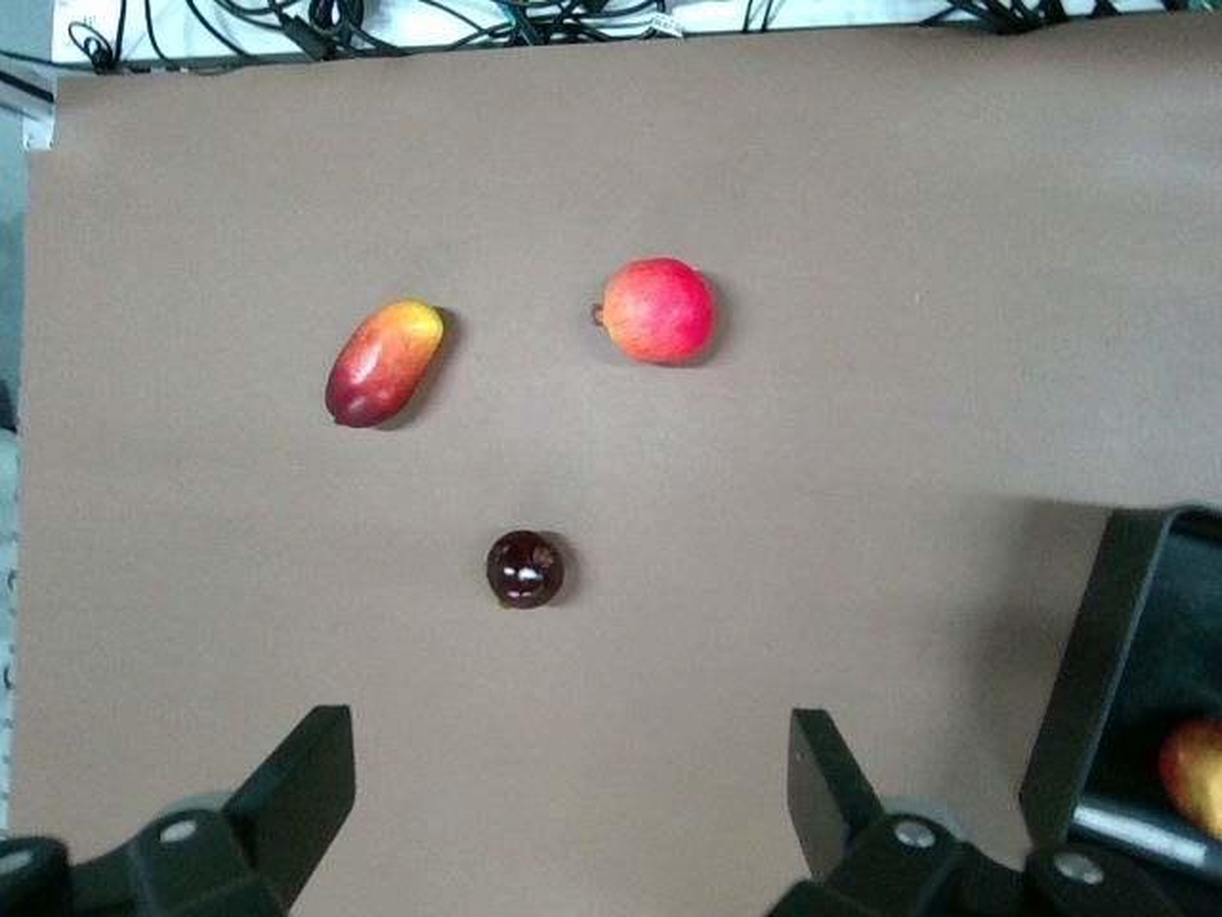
If a person looks straight into the lens, is the apple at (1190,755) on their right side relative to the red fruit at (655,314)?
A) no B) yes
A
If this image had been mistakenly mirrored left-to-right, on which side of the apple would the red fruit at (655,314) appear, right or left?
A) left B) right
B
